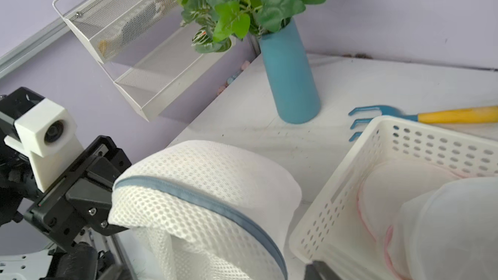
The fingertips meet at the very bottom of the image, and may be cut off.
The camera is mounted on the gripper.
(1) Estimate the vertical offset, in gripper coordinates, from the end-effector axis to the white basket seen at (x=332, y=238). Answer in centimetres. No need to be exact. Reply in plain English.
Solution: The gripper should go 22 cm down.
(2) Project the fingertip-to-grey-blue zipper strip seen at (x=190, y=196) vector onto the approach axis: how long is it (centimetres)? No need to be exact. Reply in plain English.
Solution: Looks like 6 cm.
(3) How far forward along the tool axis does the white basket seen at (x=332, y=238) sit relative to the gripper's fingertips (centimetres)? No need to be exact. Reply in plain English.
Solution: Around 22 cm to go.
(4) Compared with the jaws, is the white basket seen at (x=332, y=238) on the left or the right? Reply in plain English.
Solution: Right, that's it.
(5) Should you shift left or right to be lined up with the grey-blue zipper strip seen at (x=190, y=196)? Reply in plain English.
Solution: My answer: left.
